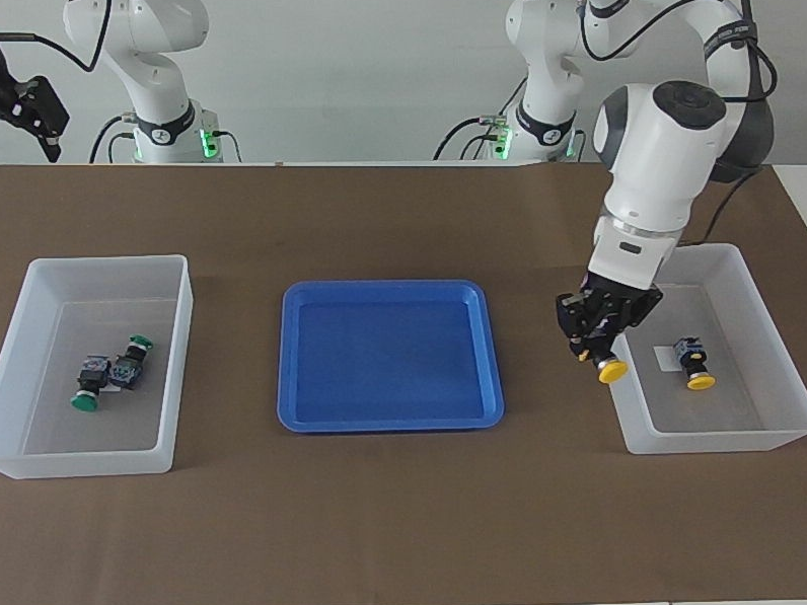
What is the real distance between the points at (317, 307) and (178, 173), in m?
0.422
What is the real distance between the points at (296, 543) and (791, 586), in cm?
64.8
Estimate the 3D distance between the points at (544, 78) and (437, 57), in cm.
62.6
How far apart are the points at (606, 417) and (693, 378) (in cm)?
15.3
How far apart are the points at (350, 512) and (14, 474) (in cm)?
46.6
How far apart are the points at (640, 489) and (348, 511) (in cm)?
41.2
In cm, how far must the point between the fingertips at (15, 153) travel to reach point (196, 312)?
39.7
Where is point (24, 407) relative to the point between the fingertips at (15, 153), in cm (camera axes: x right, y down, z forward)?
-10.4, 33.1, 21.1
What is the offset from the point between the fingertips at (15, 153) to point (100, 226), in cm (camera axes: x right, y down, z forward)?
-8.3, 4.3, 42.7
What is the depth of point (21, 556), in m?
0.806
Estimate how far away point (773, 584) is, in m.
0.811
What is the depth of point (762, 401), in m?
0.956
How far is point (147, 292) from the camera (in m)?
1.052
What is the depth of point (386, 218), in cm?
116.8
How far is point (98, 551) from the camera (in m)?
0.812
